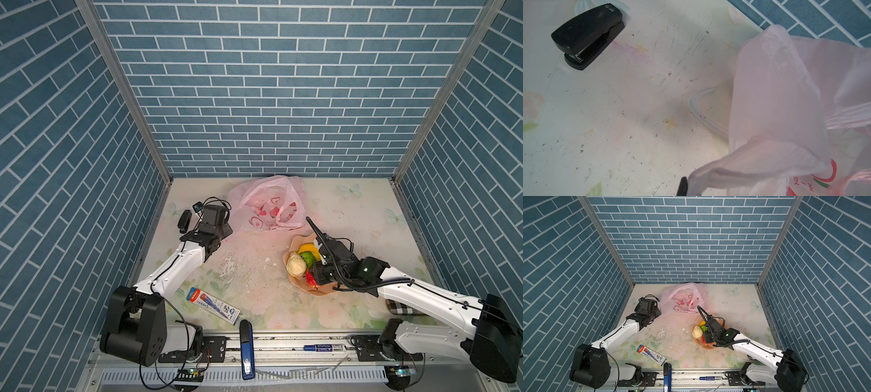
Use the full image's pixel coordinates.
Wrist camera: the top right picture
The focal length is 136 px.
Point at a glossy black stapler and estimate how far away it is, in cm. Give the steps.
Position in the image: (588, 35)
Edge pixels: (564, 53), (621, 13)
Apparent size = √((621 − 564)² + (53 − 13)²) = 70 px
Actual size ≈ 10.1 cm
Depth = focal length × actual size / apparent size = 136 × 10.1 / 70 = 19.6 cm
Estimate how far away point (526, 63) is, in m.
0.19
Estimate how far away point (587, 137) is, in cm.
19.1
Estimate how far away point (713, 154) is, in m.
0.24
